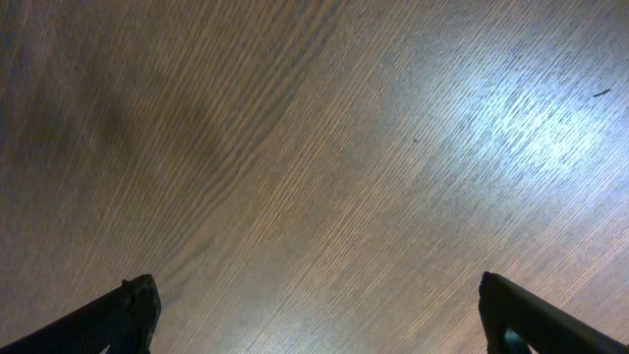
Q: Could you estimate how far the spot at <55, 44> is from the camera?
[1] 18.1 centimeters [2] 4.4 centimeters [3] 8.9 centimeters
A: [1] 18.1 centimeters
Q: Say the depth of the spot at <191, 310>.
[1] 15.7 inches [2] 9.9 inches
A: [2] 9.9 inches
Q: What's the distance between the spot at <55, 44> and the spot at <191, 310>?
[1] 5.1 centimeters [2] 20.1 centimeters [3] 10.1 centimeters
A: [2] 20.1 centimeters
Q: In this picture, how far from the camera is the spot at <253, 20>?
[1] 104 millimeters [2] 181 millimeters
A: [2] 181 millimeters
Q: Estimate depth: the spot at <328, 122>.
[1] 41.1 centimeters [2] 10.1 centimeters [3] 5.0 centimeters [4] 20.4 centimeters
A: [4] 20.4 centimeters
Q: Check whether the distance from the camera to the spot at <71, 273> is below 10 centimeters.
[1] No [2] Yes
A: [1] No
